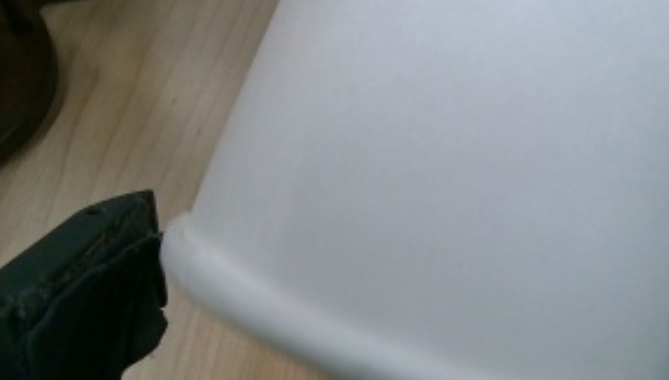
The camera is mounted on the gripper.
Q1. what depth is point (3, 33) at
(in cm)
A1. Seen from the camera, point (3, 33) lies at a depth of 20.2 centimeters.

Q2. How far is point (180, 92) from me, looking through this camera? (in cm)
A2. The distance from the camera to point (180, 92) comes out to 22.0 centimeters.

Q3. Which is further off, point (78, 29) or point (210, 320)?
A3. When point (78, 29) and point (210, 320) are compared by camera distance, the farther is point (78, 29).

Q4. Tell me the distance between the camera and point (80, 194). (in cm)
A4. As far as I can tell, point (80, 194) is 19.2 centimeters from the camera.

